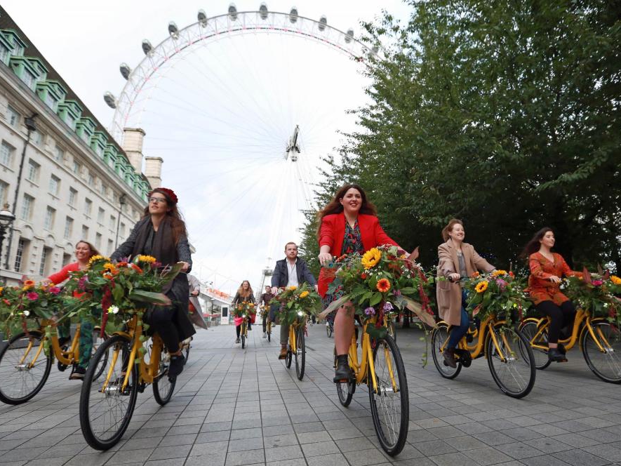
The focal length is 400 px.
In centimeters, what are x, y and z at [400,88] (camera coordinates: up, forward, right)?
(439, 1222, 273)

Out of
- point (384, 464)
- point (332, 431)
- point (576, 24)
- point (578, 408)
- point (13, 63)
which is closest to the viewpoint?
point (384, 464)

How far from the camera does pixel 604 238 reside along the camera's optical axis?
1398 cm

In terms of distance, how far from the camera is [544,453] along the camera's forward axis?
9.19 feet

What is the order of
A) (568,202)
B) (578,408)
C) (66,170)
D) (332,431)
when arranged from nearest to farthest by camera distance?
(332,431), (578,408), (568,202), (66,170)

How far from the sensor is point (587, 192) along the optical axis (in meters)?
10.1

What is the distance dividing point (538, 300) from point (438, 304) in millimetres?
1586

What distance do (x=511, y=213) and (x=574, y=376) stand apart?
8026mm

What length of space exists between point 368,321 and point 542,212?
12330 mm

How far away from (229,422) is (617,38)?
853 cm

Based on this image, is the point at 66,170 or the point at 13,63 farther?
the point at 66,170

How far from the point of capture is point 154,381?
3.91 m

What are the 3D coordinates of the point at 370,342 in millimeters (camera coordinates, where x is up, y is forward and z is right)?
(-903, 3319, 493)

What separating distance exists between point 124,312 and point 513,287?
4397mm

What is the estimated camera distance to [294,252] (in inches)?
288

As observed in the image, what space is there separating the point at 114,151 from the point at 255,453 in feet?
152

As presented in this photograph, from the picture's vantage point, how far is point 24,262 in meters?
28.2

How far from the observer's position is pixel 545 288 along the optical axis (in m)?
5.76

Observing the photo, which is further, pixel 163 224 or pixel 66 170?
pixel 66 170

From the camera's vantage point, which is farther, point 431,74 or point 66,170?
point 66,170

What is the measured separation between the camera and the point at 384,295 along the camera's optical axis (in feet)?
10.4

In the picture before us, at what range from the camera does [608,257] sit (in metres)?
17.2

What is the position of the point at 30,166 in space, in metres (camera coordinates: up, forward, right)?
(4.76, 28.83, -20.11)
